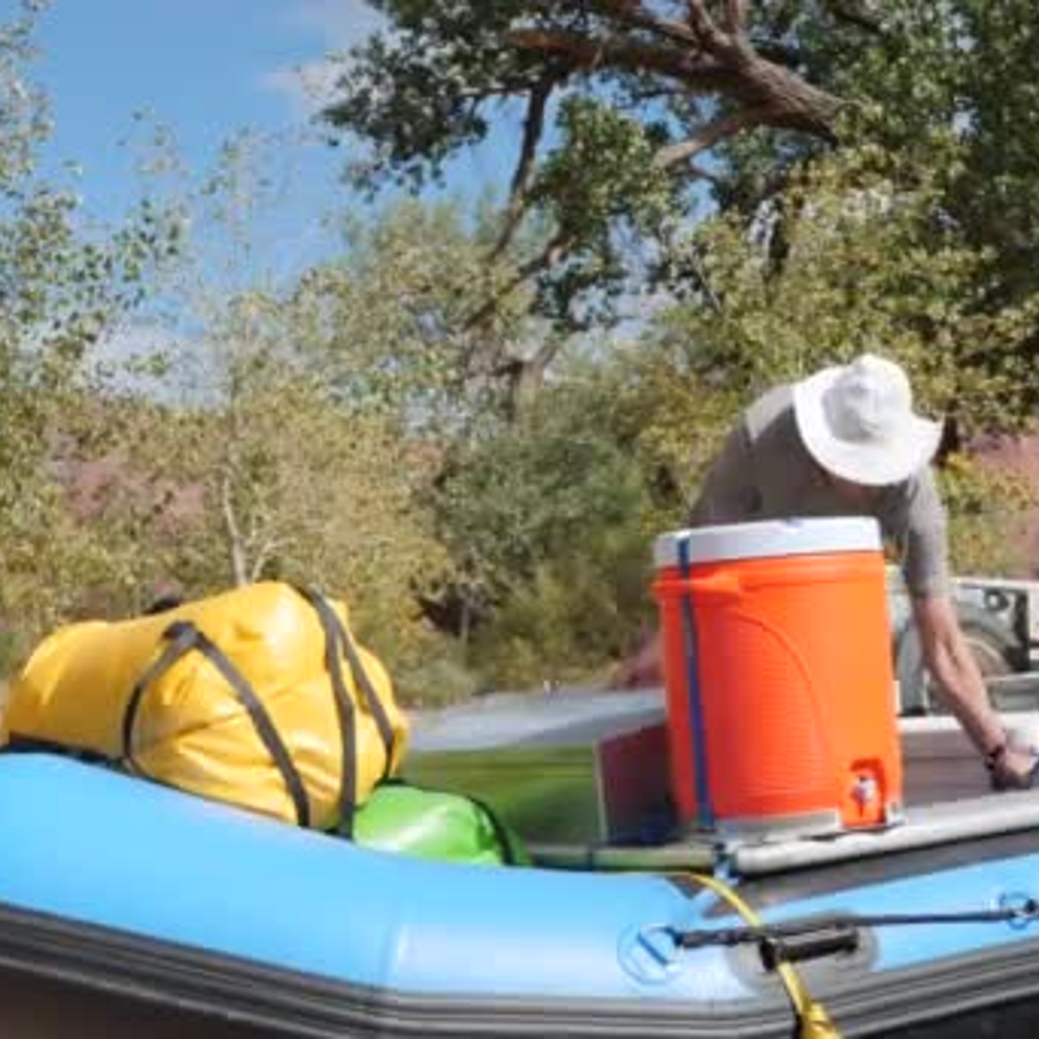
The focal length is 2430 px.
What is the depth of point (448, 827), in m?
5.000
